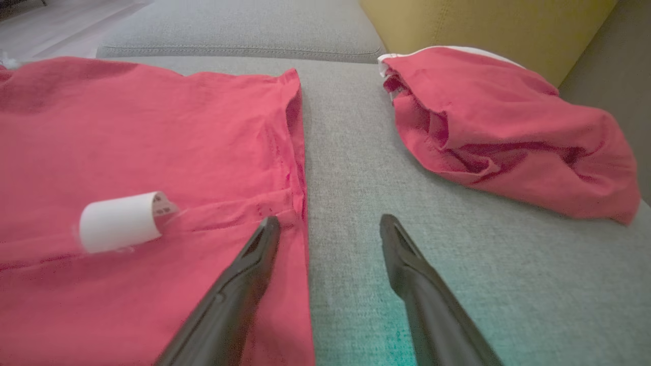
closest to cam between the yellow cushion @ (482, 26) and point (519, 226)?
point (519, 226)
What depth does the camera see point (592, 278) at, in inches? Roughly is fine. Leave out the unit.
5
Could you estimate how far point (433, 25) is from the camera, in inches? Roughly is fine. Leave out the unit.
16
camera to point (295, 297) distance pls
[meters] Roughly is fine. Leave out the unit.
0.10
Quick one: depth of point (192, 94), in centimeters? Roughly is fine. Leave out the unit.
18
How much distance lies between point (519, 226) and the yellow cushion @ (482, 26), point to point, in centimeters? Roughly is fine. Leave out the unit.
39
